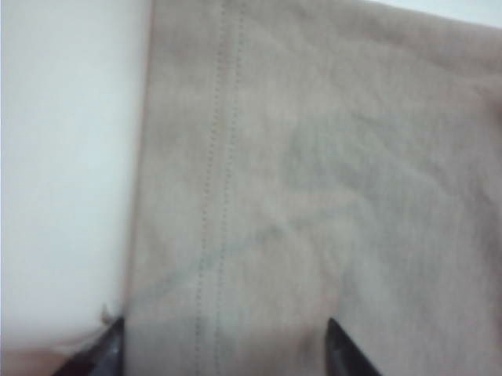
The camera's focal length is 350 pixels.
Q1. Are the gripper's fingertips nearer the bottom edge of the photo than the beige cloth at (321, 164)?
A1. yes

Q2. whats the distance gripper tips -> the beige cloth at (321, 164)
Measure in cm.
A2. ~6 cm

